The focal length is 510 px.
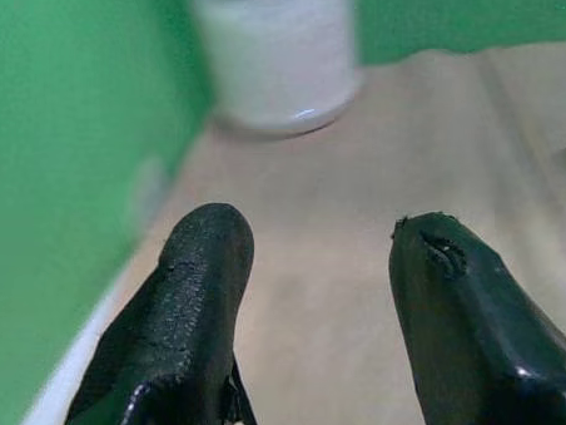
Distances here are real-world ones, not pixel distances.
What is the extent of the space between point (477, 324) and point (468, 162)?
0.902 feet

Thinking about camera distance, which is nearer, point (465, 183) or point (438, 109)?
point (465, 183)

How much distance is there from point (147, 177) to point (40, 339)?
0.113 m

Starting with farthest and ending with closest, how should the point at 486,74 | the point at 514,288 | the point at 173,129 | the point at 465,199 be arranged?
the point at 486,74 > the point at 173,129 > the point at 465,199 > the point at 514,288

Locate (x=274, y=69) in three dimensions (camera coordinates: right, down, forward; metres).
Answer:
(-0.006, -0.097, 0.344)

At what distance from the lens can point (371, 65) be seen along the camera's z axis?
43.2 centimetres

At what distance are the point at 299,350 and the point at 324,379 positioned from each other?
1.9 centimetres

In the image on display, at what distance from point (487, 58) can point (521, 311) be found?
0.398 metres

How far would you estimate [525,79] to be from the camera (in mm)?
381

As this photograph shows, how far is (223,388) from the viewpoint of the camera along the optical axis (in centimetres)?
6.9

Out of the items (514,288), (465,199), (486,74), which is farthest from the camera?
(486,74)

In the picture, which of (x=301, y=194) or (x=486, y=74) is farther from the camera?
(x=486, y=74)

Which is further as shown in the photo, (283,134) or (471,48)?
(471,48)

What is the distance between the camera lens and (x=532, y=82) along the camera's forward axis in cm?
37.7

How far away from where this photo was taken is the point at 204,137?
38.3 centimetres

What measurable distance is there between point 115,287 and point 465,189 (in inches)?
8.20

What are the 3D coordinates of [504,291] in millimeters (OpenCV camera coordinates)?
(29, 10, 69)

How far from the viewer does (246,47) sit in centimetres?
33.8

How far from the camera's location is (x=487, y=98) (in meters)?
0.371

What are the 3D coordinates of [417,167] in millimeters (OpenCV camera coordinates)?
(86, -29, 325)

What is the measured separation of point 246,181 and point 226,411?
0.273 m

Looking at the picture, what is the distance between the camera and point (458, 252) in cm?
7.8

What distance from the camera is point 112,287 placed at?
28.3 centimetres
